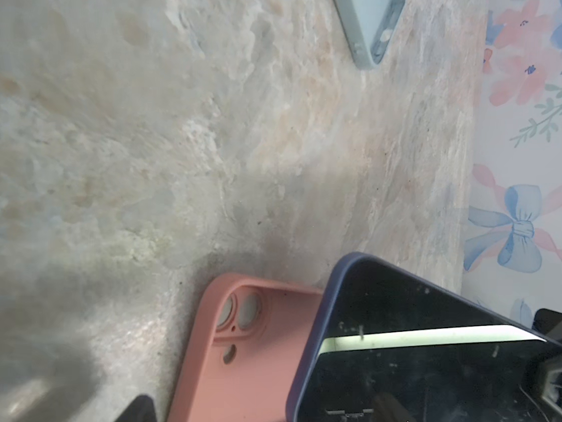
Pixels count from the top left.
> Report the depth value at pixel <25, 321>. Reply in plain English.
The depth is 0.081 metres.
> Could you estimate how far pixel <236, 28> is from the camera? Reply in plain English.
It's about 0.129 metres away.
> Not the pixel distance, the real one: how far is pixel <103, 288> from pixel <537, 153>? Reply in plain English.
About 0.671 metres apart.
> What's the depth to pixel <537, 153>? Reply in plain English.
Approximately 0.568 metres.
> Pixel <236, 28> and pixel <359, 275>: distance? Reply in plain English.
About 0.100 metres.
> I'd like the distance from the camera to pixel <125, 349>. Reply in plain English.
I'd say 0.103 metres.
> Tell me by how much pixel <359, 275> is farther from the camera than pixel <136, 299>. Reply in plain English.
About 0.026 metres further away.
